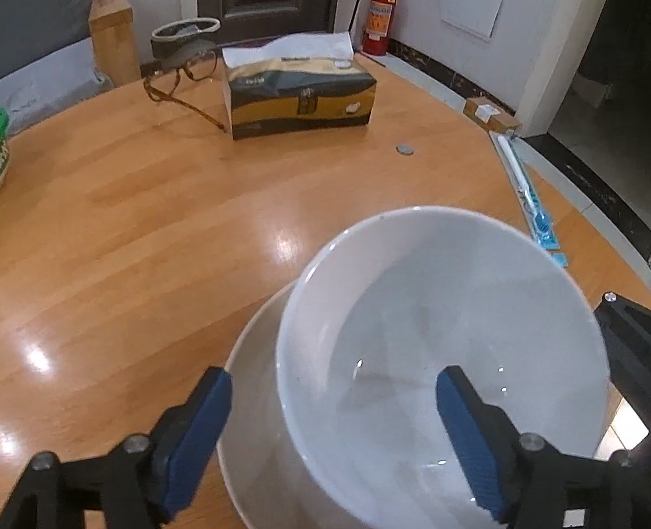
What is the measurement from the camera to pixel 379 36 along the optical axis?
1.674m

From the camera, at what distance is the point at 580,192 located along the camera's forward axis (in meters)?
1.197

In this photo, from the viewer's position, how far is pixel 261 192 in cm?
30.7

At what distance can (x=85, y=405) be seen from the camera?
17.8 cm

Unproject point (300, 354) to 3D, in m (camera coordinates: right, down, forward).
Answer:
(-0.008, 0.028, 0.109)

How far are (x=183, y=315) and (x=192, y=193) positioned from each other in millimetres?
123

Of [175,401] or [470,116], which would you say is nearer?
[175,401]

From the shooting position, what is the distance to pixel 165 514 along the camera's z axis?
58 mm

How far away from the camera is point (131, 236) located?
26.4 centimetres

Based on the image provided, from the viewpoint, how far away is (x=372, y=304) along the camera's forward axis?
0.143m

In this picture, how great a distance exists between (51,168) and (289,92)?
0.947 feet

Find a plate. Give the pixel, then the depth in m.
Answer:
(267,466), 0.151 m

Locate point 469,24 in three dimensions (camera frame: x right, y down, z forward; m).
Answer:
(0.673, -1.152, 1.312)

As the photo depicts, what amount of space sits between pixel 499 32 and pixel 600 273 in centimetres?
148.0

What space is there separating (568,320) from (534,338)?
17 millimetres

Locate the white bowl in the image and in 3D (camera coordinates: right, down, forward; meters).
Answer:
(429,350), at (0.046, 0.038, 0.150)

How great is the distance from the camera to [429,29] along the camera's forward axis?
1.521 metres

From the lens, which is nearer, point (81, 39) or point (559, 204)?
point (559, 204)

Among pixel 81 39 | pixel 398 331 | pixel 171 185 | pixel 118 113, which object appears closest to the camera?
pixel 398 331
